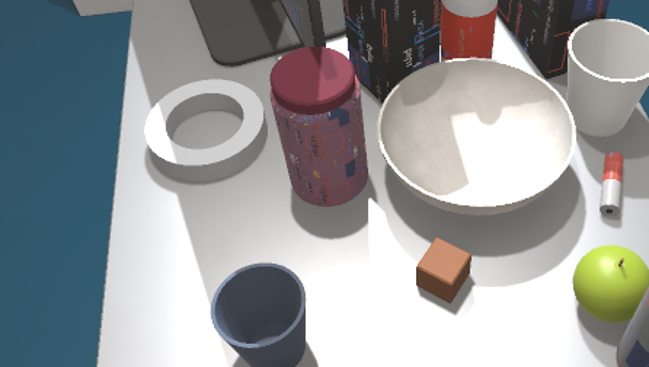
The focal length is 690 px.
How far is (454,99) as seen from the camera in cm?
70.2

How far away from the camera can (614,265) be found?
52.3 centimetres

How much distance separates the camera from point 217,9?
0.844m

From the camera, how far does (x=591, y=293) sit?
52.8 centimetres

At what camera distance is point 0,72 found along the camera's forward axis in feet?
7.332

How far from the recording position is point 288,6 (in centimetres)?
68.5

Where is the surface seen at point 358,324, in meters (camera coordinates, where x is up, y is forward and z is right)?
(-0.118, 0.587, 0.030)

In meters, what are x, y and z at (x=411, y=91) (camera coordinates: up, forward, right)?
(0.092, 0.686, 0.087)

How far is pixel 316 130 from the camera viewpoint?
572 millimetres

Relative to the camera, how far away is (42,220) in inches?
73.72

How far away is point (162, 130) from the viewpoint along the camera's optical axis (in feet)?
2.340
